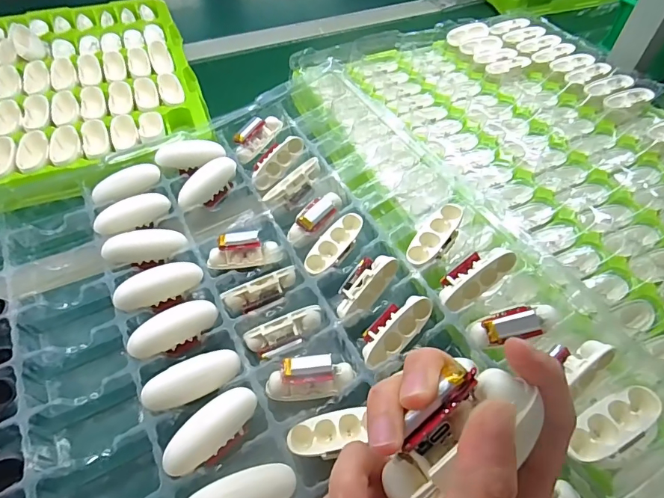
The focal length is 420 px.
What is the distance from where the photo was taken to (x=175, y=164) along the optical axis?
42.5 cm

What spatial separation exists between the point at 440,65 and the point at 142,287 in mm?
499

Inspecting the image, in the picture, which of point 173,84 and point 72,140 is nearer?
point 72,140

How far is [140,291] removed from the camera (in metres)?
0.331

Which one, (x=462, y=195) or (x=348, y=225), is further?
(x=462, y=195)

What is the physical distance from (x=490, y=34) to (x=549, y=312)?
1.611 feet

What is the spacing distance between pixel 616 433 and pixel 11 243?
19.34 inches

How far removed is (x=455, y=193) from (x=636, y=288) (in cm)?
17.6

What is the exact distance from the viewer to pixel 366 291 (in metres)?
0.327

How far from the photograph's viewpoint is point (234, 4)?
1.890 meters

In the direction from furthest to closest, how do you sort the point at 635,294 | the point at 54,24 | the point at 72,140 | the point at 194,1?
the point at 194,1
the point at 54,24
the point at 72,140
the point at 635,294

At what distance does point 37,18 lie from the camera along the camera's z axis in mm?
642

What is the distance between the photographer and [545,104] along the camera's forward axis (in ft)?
1.762

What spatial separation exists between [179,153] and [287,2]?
1.836m

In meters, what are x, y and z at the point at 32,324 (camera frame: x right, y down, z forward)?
(-0.243, 0.062, 0.343)

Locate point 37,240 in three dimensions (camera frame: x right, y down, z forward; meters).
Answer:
(-0.281, -0.008, 0.402)

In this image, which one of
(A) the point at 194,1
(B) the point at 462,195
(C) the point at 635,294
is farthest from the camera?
(A) the point at 194,1

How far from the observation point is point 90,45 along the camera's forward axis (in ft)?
1.979

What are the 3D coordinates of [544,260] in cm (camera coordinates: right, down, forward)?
(19.0, 1.0, 37.7)

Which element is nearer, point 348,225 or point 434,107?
point 348,225

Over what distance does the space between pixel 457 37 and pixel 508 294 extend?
1.408 feet

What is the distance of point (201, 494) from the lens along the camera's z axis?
0.244 m

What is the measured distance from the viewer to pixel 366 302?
0.331 metres
